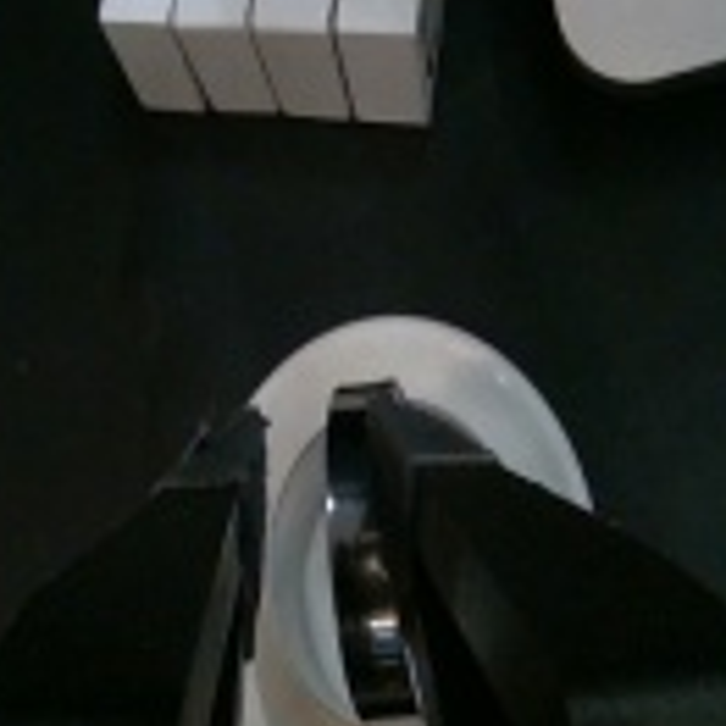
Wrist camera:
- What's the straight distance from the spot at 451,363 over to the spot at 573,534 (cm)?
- 13.8 centimeters
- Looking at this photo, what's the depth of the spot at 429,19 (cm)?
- 24.5 centimeters
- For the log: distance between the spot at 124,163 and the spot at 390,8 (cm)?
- 10.2 centimeters
